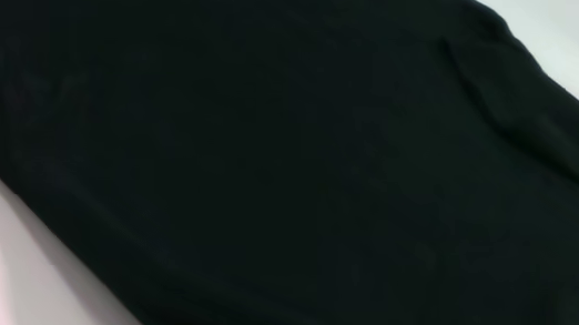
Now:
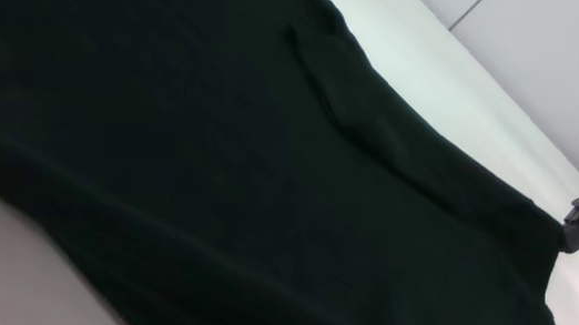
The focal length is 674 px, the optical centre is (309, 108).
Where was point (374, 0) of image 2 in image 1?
out of view
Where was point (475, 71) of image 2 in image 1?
out of view
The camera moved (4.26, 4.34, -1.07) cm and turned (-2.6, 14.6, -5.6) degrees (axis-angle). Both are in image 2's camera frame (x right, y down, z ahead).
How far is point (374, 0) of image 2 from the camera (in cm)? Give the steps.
Match in image 1: out of view, so can't triangulate
Depth by eye ~ 82.6 cm
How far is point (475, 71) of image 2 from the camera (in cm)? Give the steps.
Match in image 1: out of view, so can't triangulate
Depth by eye ~ 92.5 cm
